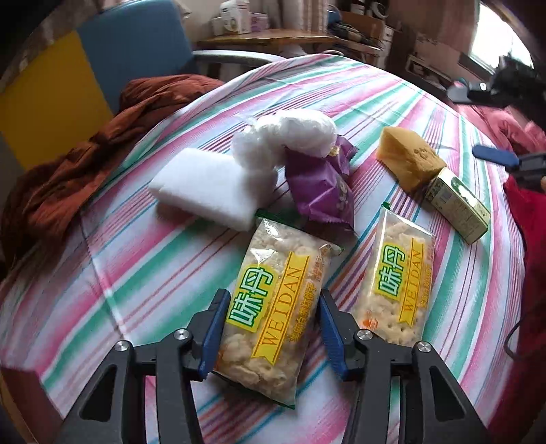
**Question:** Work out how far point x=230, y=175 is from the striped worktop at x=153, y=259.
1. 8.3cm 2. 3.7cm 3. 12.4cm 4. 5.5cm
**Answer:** 1. 8.3cm

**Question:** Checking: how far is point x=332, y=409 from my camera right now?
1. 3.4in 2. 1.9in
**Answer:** 1. 3.4in

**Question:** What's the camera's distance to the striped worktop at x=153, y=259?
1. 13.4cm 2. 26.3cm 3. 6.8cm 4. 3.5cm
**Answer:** 1. 13.4cm

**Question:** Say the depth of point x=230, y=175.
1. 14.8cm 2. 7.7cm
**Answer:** 1. 14.8cm

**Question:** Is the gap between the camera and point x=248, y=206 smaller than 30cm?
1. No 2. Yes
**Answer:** 2. Yes

